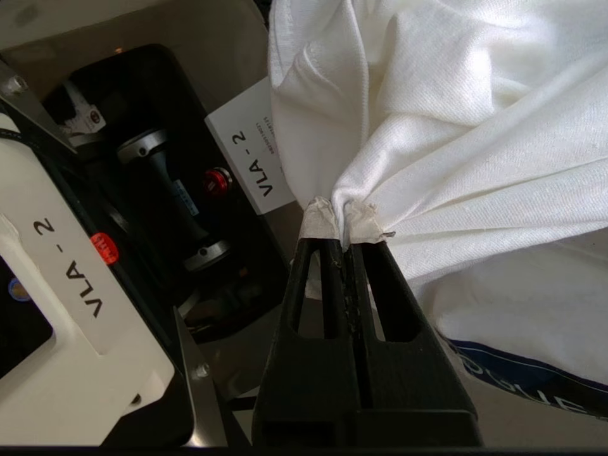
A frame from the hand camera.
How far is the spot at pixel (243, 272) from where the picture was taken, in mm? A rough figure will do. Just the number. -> 437
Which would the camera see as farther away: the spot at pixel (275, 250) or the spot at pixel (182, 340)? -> spot at pixel (275, 250)
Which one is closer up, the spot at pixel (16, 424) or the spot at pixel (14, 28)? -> spot at pixel (16, 424)
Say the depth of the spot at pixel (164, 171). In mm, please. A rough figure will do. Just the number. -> 471
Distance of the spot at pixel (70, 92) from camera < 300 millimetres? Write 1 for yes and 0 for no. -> 0
